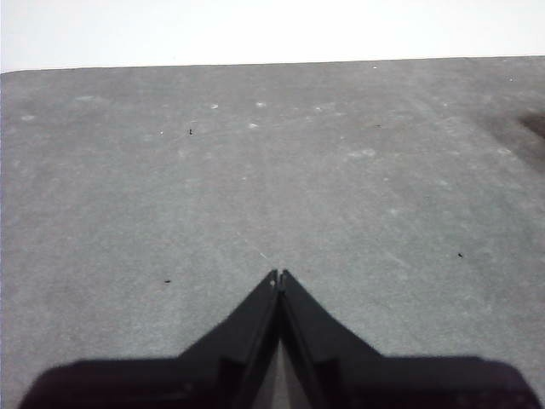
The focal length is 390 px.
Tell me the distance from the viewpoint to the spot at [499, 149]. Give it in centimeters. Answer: Depth: 44.0 cm.
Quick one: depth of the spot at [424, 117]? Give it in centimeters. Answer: Roughly 51.2 cm from the viewpoint.
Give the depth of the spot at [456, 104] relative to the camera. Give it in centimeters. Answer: 55.1 cm or so.
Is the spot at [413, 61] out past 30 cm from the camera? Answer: Yes.
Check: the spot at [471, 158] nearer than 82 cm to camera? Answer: Yes.
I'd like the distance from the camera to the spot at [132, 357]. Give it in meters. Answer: It's roughly 0.222 m from the lens.
